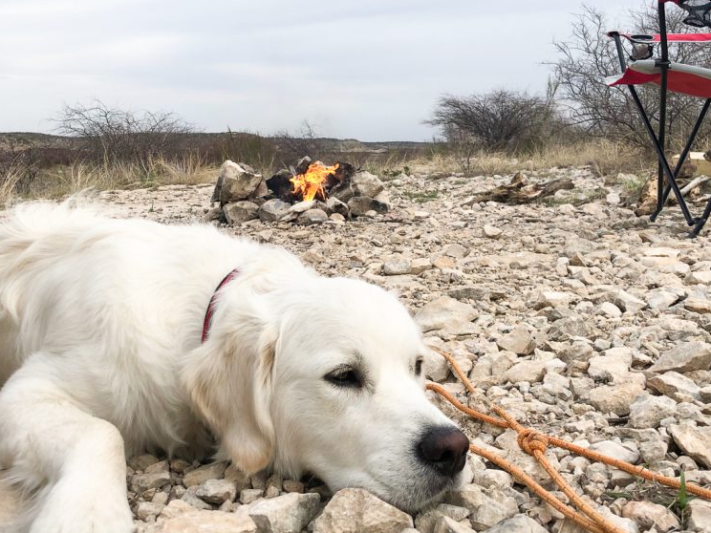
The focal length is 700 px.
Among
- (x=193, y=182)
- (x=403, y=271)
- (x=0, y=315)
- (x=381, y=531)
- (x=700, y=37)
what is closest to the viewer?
(x=381, y=531)

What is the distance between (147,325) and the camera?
6.83 ft

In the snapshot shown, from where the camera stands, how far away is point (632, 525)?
1.57 m

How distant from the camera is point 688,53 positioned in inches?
445

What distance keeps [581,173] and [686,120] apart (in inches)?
102

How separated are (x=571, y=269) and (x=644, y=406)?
1990 mm

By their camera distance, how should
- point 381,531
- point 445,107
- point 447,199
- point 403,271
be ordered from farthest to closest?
1. point 445,107
2. point 447,199
3. point 403,271
4. point 381,531

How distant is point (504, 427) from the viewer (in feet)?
7.25

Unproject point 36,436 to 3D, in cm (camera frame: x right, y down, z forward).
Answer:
(-84, 44, 189)

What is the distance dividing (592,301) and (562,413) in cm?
130

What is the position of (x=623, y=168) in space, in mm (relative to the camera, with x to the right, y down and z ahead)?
(3587, -1310, 9150)

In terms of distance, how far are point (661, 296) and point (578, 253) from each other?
3.37ft

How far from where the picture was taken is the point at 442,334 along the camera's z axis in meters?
3.12

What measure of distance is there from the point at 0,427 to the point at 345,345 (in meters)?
1.00

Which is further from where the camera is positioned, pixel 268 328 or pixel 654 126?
pixel 654 126

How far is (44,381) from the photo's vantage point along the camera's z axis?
2.07 m

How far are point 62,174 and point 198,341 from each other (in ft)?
32.9

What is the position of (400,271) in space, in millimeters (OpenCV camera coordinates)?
(276, 31, 4215)

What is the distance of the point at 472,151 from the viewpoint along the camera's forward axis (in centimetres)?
1511

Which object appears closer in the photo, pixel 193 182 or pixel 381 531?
pixel 381 531

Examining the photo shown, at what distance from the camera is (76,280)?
226 cm

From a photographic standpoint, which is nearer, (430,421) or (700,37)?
(430,421)

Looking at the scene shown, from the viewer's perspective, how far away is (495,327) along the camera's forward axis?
3.16 meters
